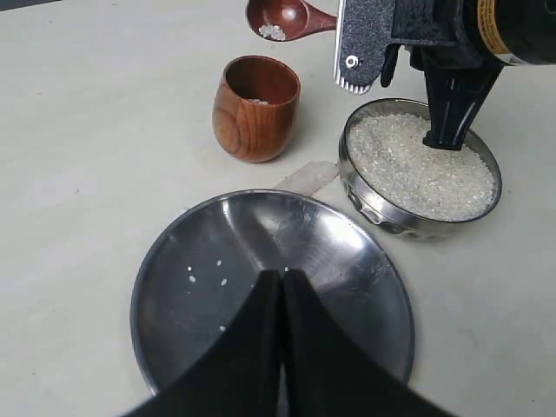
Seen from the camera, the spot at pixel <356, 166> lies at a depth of 348 mm.
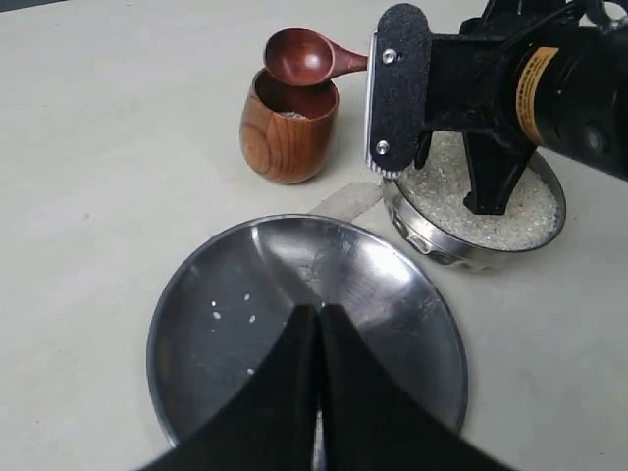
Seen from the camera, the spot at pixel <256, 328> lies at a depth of 318 mm.
